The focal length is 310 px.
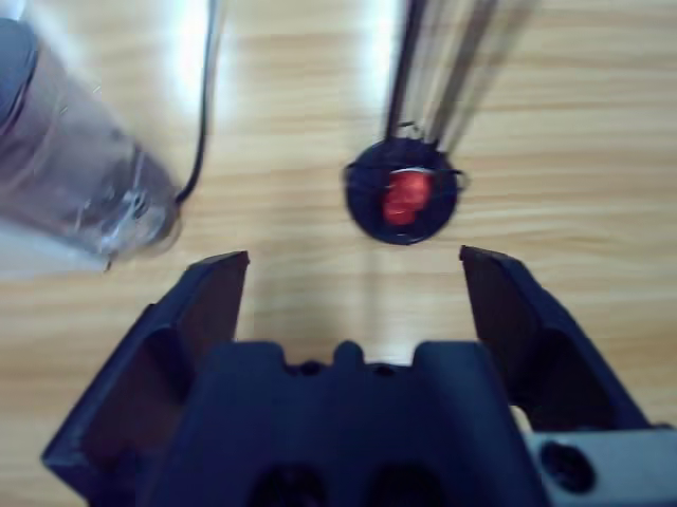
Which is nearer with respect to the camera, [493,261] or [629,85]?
[493,261]

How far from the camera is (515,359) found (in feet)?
0.271

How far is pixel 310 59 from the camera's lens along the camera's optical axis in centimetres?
34.5

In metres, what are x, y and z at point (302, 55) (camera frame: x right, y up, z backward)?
(-0.050, 0.237, -0.347)

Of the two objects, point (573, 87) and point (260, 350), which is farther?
point (573, 87)

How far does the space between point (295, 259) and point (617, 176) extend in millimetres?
331

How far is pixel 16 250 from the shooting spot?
10.64 inches

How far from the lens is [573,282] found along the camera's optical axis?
0.289 metres

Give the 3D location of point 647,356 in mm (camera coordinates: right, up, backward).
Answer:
(267, -78, -272)

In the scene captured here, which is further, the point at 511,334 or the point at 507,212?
the point at 507,212

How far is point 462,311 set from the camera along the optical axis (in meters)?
0.284

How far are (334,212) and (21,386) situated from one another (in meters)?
0.329

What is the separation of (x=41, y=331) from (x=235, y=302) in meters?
0.304

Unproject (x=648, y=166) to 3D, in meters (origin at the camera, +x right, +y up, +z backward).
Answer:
(0.308, 0.105, -0.312)

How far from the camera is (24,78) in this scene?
14.4cm

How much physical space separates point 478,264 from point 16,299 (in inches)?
16.15

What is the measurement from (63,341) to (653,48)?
69.8cm

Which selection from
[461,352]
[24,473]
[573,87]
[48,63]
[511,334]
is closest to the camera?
[461,352]

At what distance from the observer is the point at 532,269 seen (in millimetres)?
292

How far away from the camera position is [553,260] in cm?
29.4

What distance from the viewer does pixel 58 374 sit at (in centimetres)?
27.7

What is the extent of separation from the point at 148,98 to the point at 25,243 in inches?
7.46

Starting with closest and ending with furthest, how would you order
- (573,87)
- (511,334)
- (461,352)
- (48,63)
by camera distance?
(461,352), (511,334), (48,63), (573,87)
